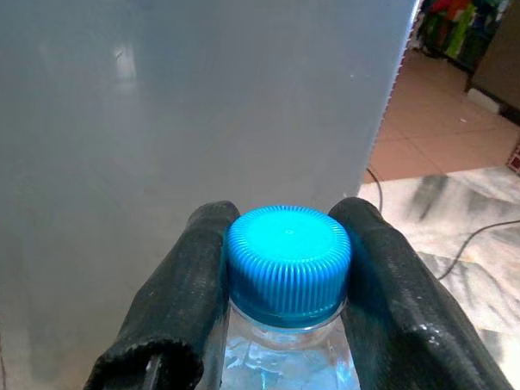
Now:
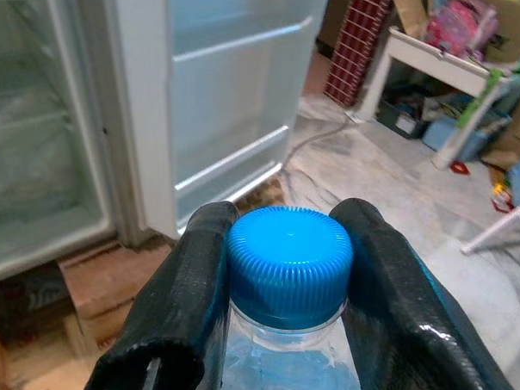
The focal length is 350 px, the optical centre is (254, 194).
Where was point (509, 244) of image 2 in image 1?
out of view
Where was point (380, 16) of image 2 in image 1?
out of view
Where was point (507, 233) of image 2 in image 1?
out of view
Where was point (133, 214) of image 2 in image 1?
hidden
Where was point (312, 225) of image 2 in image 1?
moved
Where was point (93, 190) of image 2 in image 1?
hidden
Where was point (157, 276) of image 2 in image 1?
on the gripper
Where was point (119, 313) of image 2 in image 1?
out of view
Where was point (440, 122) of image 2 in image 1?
out of view
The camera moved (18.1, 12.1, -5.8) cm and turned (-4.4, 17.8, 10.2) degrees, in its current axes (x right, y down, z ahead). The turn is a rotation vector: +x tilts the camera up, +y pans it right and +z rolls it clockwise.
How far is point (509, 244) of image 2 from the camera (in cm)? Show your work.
In image 1: out of view, so can't triangulate
Estimated depth ≈ 114.9 cm
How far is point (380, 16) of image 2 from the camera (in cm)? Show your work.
In image 1: out of view, so can't triangulate
Estimated depth ≈ 135.9 cm
